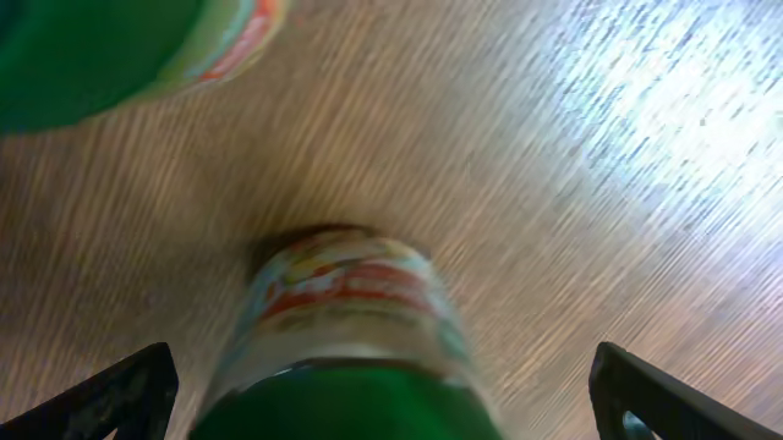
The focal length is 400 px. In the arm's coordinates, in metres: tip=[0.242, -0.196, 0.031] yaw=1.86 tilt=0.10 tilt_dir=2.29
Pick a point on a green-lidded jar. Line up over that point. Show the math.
Green-lidded jar: pixel (349, 307)
Where the gripper would land: (377, 275)
Offset right in the image ≈ -0.009 m
Offset up in the image ≈ 0.020 m (as if seen from straight overhead; perspective puts the point's pixel below the landing spot)
Image right, in the arm's axes = (cos(yaw), sin(yaw)) = (cos(1.86), sin(1.86)) = (-0.285, 0.958)
Image up, in the arm's axes = (-sin(yaw), cos(yaw)) = (-0.958, -0.285)
Move = offset right × image right + offset up × image up = -0.009 × (-0.285, 0.958) + 0.020 × (-0.958, -0.285) = (-0.017, -0.014) m
Goal = tip + move = (0.242, -0.196) + (-0.017, -0.014) = (0.225, -0.210) m
Distance to move = √((-0.017)² + (-0.014)²) = 0.022 m
Lined up already (within 0.02 m)? 0.022 ≥ 0.02, so no
